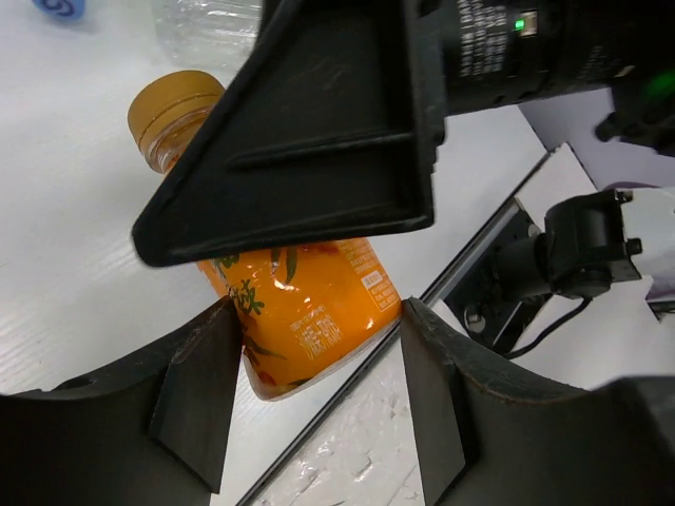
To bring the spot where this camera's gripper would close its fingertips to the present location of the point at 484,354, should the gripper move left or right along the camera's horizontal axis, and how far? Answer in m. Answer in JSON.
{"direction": "right", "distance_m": 0.038}

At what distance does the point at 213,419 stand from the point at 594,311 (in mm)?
600

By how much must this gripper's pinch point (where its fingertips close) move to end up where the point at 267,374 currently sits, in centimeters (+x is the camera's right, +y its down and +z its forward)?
(-1.6, 1.9, -2.5)

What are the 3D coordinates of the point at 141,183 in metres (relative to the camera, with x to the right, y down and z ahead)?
(-0.144, -0.054, 0.297)

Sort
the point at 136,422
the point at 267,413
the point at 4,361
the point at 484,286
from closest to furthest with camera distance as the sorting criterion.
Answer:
the point at 136,422
the point at 4,361
the point at 267,413
the point at 484,286

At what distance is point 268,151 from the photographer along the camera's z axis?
0.11 meters

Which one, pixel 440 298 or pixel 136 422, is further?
pixel 440 298

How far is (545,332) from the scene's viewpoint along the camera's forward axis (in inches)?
17.26

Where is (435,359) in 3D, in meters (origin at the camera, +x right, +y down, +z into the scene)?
(0.021, 0.023, 0.092)

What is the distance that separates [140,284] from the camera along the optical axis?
11.03 inches

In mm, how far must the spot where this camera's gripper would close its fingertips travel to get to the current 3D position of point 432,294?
291

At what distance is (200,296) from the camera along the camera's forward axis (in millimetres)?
299

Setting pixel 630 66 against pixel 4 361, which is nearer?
pixel 630 66

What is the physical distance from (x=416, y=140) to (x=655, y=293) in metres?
0.73

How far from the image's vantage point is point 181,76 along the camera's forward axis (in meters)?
0.15

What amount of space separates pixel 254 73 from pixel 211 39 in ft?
1.01

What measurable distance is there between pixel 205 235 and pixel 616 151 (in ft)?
2.21

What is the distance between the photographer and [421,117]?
0.335 feet

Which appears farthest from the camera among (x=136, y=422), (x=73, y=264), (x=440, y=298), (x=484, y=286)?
(x=484, y=286)

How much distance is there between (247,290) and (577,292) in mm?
353

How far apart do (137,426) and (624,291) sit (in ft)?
2.39

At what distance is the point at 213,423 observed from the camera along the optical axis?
0.10m

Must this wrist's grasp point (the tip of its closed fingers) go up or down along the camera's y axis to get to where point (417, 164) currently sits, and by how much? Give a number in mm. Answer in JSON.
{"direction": "up", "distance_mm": 41}

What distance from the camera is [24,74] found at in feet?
0.91

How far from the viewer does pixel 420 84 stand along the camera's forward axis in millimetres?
100

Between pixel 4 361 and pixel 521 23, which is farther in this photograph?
pixel 4 361

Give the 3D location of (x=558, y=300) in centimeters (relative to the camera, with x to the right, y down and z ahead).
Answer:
(28.1, 5.4, 52.9)
